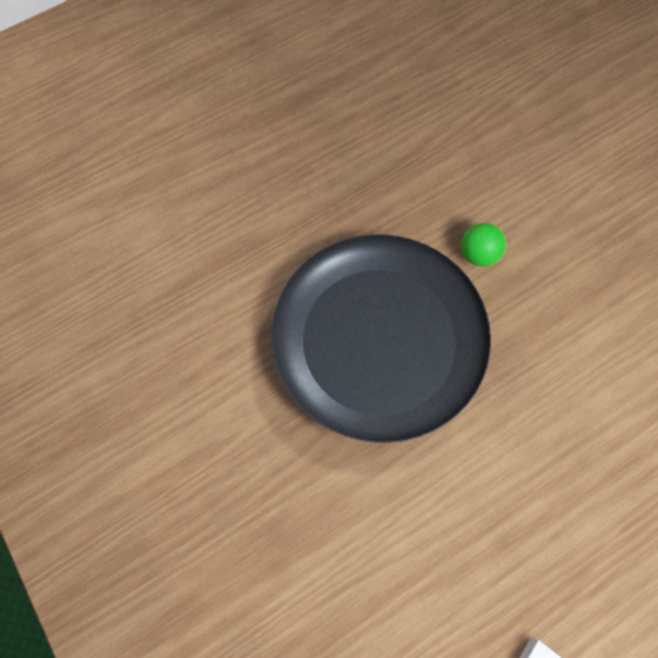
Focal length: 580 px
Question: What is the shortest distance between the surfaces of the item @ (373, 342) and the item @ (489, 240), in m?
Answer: 0.016 meters

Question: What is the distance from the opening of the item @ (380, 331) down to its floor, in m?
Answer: 0.024 meters

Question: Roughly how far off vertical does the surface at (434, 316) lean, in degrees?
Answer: 90 deg

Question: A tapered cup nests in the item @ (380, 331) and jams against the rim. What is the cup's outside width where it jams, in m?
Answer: 0.202 meters

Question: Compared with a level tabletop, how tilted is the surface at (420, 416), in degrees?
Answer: 23 deg

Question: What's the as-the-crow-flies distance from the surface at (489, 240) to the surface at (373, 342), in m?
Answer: 0.147 meters

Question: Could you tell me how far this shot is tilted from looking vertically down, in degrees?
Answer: 19 deg

